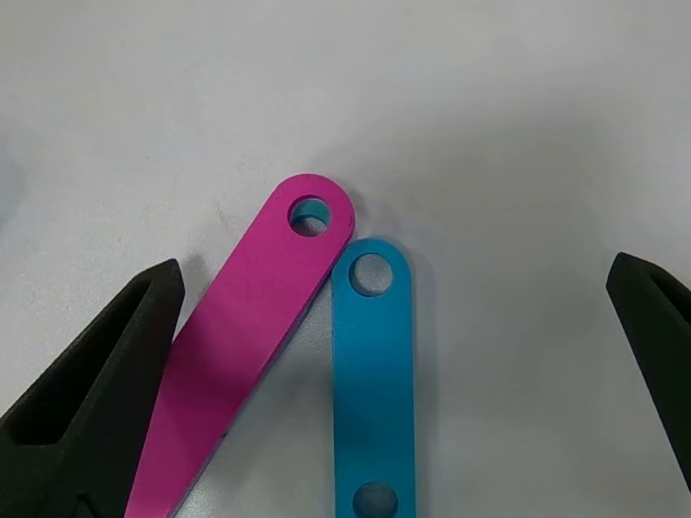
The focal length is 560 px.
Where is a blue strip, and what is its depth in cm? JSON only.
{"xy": [372, 318], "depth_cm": 12.6}
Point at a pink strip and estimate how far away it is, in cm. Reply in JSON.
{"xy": [266, 284], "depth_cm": 12.4}
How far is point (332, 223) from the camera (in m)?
0.125
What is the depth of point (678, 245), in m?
0.135
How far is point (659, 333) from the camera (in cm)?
10.3
